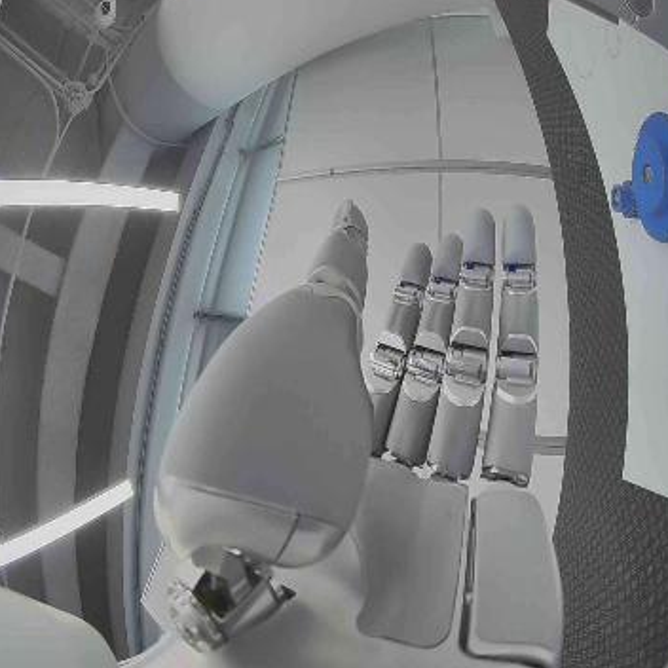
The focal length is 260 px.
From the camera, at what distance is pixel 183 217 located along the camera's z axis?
1392mm

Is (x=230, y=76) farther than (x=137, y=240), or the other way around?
(x=137, y=240)

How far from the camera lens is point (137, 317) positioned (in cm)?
137.8

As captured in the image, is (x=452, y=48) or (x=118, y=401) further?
(x=118, y=401)

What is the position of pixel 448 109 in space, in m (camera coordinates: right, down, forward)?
(0.472, -0.721, 0.815)

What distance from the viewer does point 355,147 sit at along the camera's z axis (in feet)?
3.188

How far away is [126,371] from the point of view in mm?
1352

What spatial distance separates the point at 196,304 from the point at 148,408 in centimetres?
63.5

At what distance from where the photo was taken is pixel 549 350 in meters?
0.627

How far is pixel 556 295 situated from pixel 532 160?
15.93 inches

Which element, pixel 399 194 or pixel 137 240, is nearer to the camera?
pixel 399 194

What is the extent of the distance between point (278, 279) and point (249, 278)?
1.654ft

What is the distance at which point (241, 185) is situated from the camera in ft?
5.363

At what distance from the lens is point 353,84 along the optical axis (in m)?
1.016

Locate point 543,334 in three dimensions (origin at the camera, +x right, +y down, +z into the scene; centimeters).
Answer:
(64.6, 1.5, 63.7)

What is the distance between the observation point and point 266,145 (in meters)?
1.577

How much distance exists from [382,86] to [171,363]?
1747 mm

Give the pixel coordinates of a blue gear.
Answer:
(663,177)
